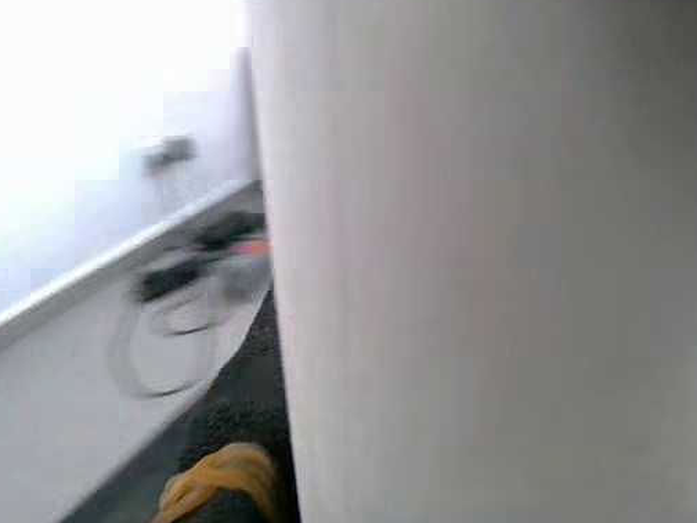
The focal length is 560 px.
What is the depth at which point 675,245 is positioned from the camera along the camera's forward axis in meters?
0.052

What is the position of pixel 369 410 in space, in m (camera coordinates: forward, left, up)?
(0.065, -0.003, -0.017)

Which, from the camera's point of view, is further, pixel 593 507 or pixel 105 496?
pixel 105 496

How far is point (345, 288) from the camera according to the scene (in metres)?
0.061

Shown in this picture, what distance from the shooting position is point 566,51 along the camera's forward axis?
51 mm

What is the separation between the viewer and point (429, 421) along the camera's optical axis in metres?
0.062

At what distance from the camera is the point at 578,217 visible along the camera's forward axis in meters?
0.053

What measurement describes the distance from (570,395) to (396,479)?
0.085 ft

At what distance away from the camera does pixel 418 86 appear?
0.184 ft

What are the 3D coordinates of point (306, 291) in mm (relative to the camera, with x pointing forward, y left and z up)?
(64, 5, -3)

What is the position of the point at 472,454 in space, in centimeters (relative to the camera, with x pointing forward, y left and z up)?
(6.1, -1.4, -2.1)

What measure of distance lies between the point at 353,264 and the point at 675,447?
1.50 inches

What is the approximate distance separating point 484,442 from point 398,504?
0.057 feet

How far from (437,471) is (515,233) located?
1.18 inches

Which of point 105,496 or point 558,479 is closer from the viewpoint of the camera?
point 558,479

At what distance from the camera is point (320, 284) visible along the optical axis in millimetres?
62

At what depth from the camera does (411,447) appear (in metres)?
0.066

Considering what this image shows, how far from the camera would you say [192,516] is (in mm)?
72

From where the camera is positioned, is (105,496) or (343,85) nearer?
(343,85)
